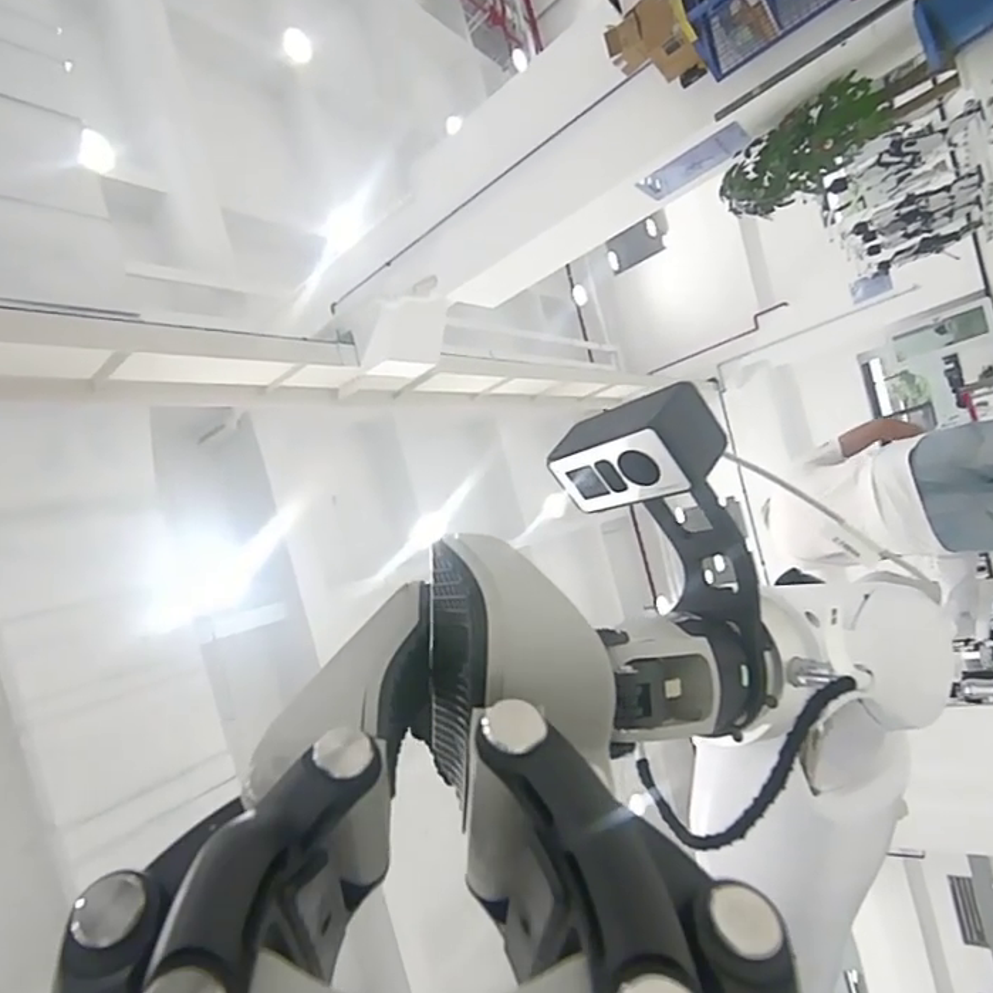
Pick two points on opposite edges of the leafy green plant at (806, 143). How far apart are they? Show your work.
Actual size: about 57.7 cm
Endpoints: (783, 117), (834, 176)
Size in pixels = sqrt((834 - 783)^2 + (176 - 117)^2) = 78 px
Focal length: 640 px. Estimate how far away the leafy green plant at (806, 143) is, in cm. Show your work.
Distance = focal length * actual size / size in pixels = 640 * 57.7 / 78 = 473.4 cm
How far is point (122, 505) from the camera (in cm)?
496.1
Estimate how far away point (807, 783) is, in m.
0.328
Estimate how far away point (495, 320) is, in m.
6.694
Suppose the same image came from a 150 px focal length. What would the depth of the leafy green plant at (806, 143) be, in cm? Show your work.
Distance = focal length * actual size / size in pixels = 150 * 57.7 / 78 = 111.0 cm
